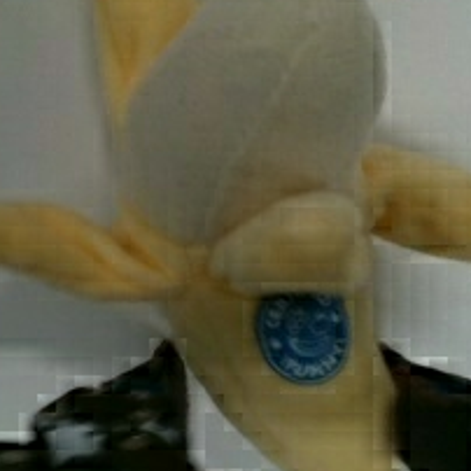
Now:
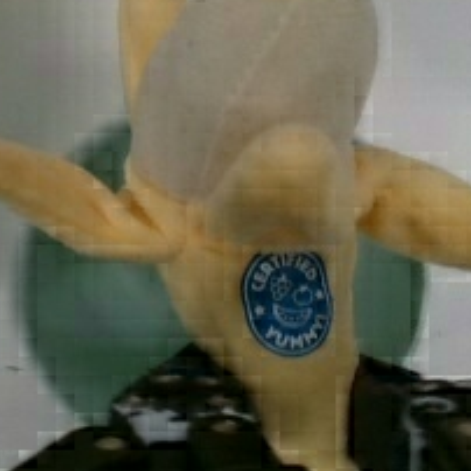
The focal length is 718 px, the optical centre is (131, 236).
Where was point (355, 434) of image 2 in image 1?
on the gripper
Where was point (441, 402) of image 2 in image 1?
on the gripper
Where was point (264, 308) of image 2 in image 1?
moved
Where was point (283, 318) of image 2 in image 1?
moved
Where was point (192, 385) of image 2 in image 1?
on the gripper
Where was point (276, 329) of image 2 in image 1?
moved
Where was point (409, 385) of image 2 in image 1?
on the gripper
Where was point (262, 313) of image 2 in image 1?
moved
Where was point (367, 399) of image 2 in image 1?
on the gripper
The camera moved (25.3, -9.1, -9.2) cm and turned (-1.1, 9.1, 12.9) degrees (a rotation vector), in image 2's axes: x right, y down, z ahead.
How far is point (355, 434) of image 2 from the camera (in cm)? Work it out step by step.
Match in image 1: it moves with the camera, so can't triangulate
Depth ≈ 15.4 cm
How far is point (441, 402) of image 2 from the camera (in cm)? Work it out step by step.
Match in image 1: it moves with the camera, so can't triangulate
Depth ≈ 12.8 cm
